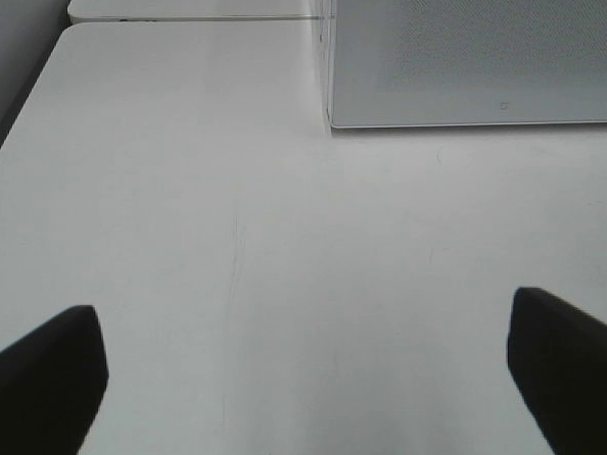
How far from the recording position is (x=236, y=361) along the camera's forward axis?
37.8cm

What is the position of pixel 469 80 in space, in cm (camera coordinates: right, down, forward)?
(15.9, -14.1, 47.8)

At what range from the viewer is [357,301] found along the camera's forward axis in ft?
1.337

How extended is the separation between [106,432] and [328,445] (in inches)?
5.88

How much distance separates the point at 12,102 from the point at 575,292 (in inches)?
26.02

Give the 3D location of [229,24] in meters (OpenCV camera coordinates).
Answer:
(-0.100, -0.274, 0.676)

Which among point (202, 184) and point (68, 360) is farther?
point (202, 184)

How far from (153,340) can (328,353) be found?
0.437 ft

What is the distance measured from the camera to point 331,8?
439mm

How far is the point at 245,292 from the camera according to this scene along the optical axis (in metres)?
0.415

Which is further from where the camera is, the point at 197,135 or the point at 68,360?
the point at 197,135

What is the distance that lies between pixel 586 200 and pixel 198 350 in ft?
1.210

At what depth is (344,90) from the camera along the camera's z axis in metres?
0.481

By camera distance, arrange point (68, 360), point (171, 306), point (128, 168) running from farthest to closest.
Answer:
1. point (128, 168)
2. point (171, 306)
3. point (68, 360)

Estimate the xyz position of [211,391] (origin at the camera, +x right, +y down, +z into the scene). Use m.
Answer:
(-0.066, 0.116, 0.365)

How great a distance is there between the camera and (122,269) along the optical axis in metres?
0.432

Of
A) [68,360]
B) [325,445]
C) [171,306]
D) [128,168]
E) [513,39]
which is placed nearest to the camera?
[68,360]

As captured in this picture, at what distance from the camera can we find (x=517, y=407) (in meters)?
0.353

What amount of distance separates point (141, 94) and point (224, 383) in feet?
1.203

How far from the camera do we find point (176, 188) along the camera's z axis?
1.609ft

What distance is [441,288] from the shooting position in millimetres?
414

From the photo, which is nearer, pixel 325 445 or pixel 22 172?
pixel 325 445

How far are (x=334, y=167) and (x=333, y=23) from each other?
13.5 cm
